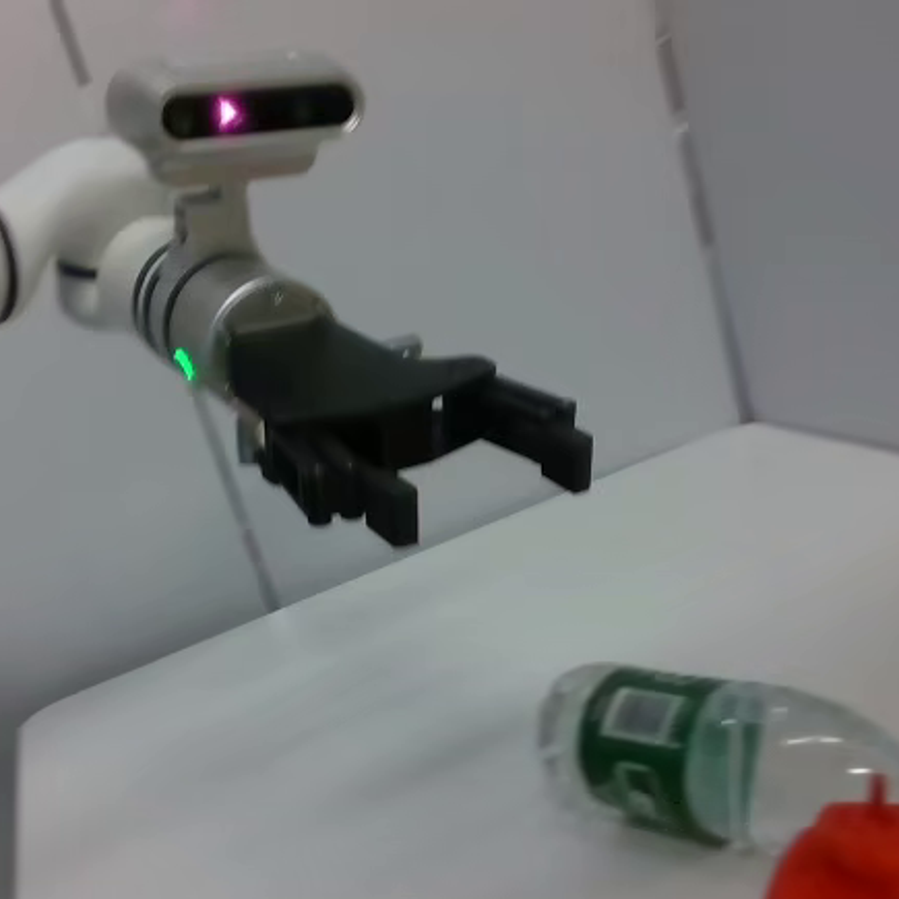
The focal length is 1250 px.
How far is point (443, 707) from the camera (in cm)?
68.1
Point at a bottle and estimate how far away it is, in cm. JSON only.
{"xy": [718, 763], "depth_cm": 46.7}
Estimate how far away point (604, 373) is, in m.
0.967
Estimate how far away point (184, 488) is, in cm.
89.9
